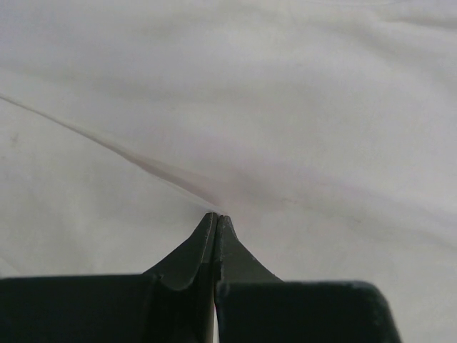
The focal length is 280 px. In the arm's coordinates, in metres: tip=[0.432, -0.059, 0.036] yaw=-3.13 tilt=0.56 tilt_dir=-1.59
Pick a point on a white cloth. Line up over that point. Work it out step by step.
White cloth: at (297, 117)
Going straight down, the gripper lands at: (218, 202)
Offset right in the picture ~ 0.045 m
Offset up in the picture ~ 0.051 m
Picture right, in the arm's axes = (cos(yaw), sin(yaw)) = (cos(-3.13), sin(-3.13)) = (-1.000, -0.012)
Picture up, in the arm's axes = (-sin(yaw), cos(yaw)) = (0.012, -1.000)
Move = offset right * picture right + offset up * picture up = 0.045 * (-1.000, -0.012) + 0.051 * (0.012, -1.000) = (-0.044, -0.052) m
Target = tip + move = (0.432, -0.059) + (-0.044, -0.052) = (0.388, -0.111) m
Length of the move = sqrt((-0.044)**2 + (-0.052)**2) = 0.068 m
Lined up before moving (within 0.02 m)? 0.068 >= 0.02, so no
